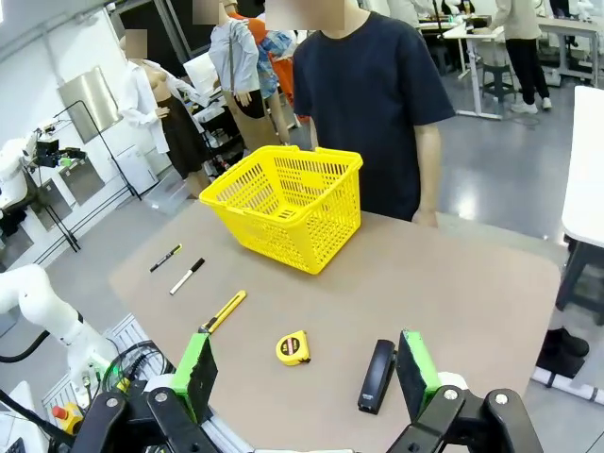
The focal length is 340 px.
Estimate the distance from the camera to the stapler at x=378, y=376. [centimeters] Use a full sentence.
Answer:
Judging by eye, the stapler at x=378, y=376 is 49cm from the camera.
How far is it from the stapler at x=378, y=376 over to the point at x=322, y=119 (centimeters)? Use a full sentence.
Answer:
The straight-line distance between the stapler at x=378, y=376 and the point at x=322, y=119 is 68cm.
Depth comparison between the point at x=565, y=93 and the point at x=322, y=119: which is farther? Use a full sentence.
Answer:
In terms of distance to the camera, between the point at x=565, y=93 and the point at x=322, y=119 the larger belongs to the point at x=565, y=93.
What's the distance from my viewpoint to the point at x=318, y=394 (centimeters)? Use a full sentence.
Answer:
The point at x=318, y=394 lies at roughly 54cm from the camera.
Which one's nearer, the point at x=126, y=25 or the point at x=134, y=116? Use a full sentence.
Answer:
Of the point at x=126, y=25 and the point at x=134, y=116, the camera is closer to the point at x=134, y=116.
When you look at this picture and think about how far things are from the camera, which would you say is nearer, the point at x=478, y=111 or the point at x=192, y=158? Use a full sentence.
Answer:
Comparing how far the point at x=478, y=111 and the point at x=192, y=158 are from the camera, the nearer is the point at x=192, y=158.
